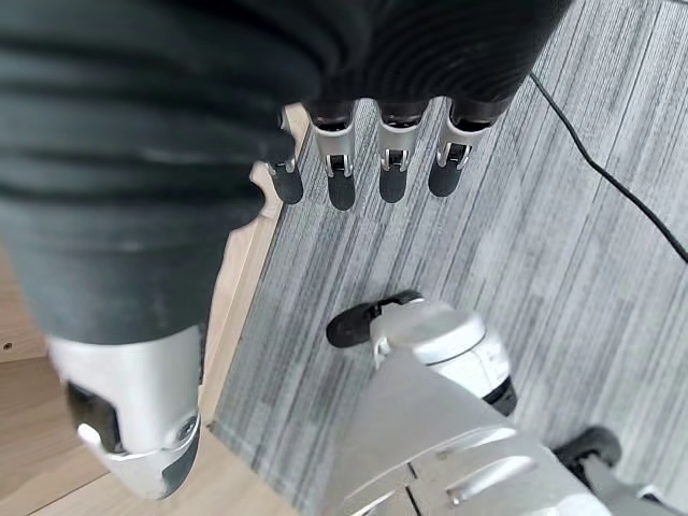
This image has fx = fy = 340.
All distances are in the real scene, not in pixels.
Distance (the spot at [104, 406], the spot at [117, 414]):
3 mm
lens-to-spot at [375, 297] distance:
617 mm
distance the spot at [511, 453] to the spot at [445, 37]:
210 mm
distance the spot at [323, 184] to the spot at [375, 297]:
234 mm
camera range to the spot at [117, 414]:
65 mm
